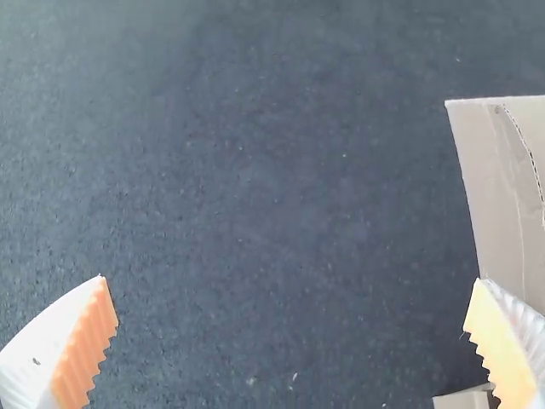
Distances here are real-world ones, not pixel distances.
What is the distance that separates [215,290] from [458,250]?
15.8 cm

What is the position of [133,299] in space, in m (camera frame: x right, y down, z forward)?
(-0.105, 0.057, 0.288)

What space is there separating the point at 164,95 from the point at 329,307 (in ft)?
0.70

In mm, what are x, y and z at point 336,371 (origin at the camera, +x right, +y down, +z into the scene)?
(25, 93, 262)

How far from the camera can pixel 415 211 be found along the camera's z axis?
30.2 cm

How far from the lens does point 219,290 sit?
0.29m

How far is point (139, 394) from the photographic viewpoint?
261 millimetres

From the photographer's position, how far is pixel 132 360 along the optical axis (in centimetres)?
27.1

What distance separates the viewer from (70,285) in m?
0.29

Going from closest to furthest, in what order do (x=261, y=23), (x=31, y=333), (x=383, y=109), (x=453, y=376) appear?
(x=31, y=333)
(x=453, y=376)
(x=383, y=109)
(x=261, y=23)

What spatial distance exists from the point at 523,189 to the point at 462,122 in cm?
4.0

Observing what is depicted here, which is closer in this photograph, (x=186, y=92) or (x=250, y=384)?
(x=250, y=384)

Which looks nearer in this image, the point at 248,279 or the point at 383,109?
the point at 248,279

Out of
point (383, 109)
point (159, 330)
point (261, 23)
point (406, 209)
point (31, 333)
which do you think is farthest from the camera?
point (261, 23)

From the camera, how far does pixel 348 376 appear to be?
26.1 cm

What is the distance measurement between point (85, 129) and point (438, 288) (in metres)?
0.30

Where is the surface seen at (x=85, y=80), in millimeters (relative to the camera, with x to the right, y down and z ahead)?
(-191, -122, 377)

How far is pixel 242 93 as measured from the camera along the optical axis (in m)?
0.35

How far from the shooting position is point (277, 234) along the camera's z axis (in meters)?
0.30

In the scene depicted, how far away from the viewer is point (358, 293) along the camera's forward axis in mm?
281

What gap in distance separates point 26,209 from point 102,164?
0.08 meters

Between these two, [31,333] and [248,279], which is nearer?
[31,333]

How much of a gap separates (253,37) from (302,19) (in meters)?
0.05
